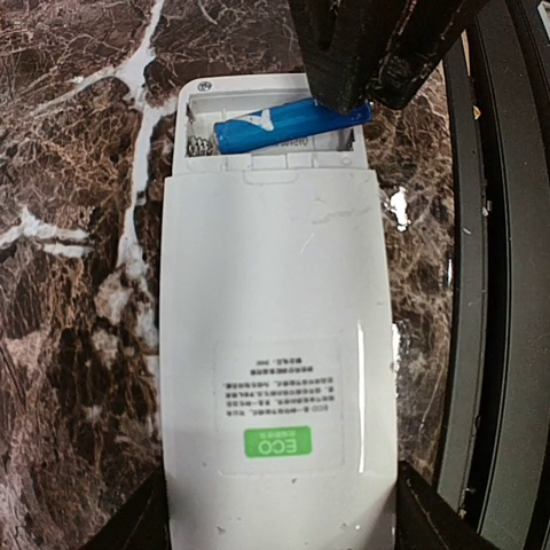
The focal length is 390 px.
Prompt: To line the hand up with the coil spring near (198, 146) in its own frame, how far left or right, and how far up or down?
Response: 2.4 centimetres left, 7.8 centimetres up.

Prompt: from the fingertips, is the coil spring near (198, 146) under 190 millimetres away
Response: Yes

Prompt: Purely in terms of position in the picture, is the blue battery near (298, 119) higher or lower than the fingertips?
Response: Higher.

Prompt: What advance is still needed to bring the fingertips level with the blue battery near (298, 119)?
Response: 4.2 centimetres.

